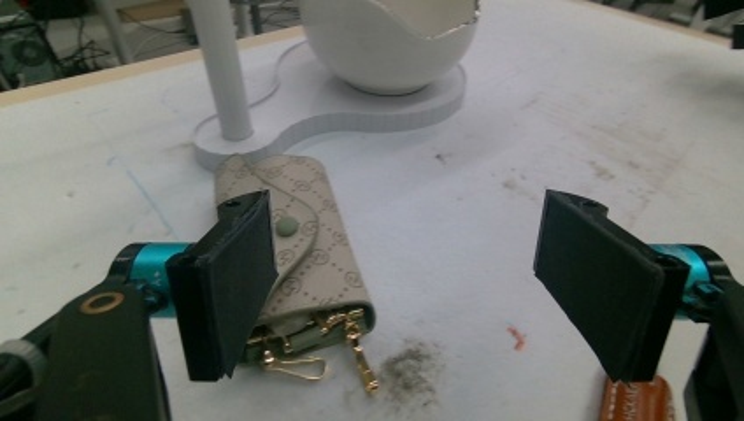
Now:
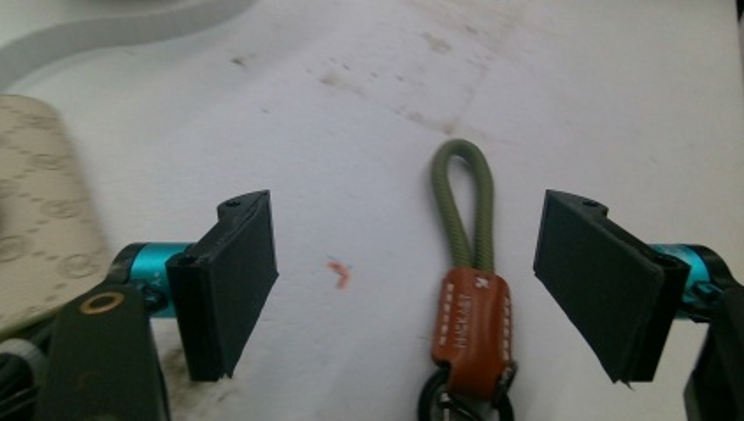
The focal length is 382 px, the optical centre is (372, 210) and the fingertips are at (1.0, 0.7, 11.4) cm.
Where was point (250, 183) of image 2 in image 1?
[447, 251]
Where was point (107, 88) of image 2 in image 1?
[348, 160]
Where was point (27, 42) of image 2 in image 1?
[306, 121]
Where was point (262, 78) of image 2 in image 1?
[456, 173]
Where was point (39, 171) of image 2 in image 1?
[327, 211]
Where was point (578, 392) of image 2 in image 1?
out of view
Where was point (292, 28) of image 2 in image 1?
[481, 139]
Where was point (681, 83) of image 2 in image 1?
out of view
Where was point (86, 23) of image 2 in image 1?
[344, 114]
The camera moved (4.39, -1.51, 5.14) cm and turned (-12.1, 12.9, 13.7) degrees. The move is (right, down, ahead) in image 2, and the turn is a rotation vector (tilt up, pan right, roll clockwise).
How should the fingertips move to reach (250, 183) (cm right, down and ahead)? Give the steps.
In image 1: (447, 251)
Lens distortion: small
With the camera's turn undone = (447, 251) rotated by (12.1, -12.9, -13.7) degrees = (358, 162)
Parallax in x = 358 − 250 = 108 px
Pixels from centre = 358 − 372 = -14 px
Depth = (focal length × move right − pixels from centre × move ahead) / parallax = (382 × 4.39 − (-14) × 5.14) / 108 = (1676.98 − (-71.96)) / 108 = 1748.94 / 108 = 16.2 cm
Right of the camera = (x − centre x) × depth / focal length = (250 − 372) × 16.2 / 382 = -5.2 cm
Down from the camera = (y − centre y) × depth / focal length = (183 − 210) × 16.2 / 382 = -1.1 cm
From the fingertips = (right, down, depth) − fingertips = (-5.2, -1.1, 16.2) − (1.0, 0.7, 11.4) = (-6.2, -1.8, 4.8) cm
Between the fingers? no
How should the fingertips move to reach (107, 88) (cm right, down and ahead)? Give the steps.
In image 1: (348, 160)
Lens distortion: small
With the camera's turn undone = (348, 160) rotated by (12.1, -12.9, -13.7) degrees = (233, 89)
Parallax in x = 233 − 107 = 126 px
Pixels from centre = 233 − 372 = -139 px
Depth = (focal length × move right − pixels from centre × move ahead) / parallax = (382 × 4.39 − (-139) × 5.14) / 126 = (1676.98 − (-714.46)) / 126 = 2391.44 / 126 = 19.0 cm
Right of the camera = (x − centre x) × depth / focal length = (107 − 372) × 19.0 / 382 = -13.2 cm
Down from the camera = (y − centre y) × depth / focal length = (88 − 210) × 19.0 / 382 = -6.1 cm
From the fingertips = (right, down, depth) − fingertips = (-13.2, -6.1, 19.0) − (1.0, 0.7, 11.4) = (-14.2, -6.8, 7.6) cm
Between the fingers? no
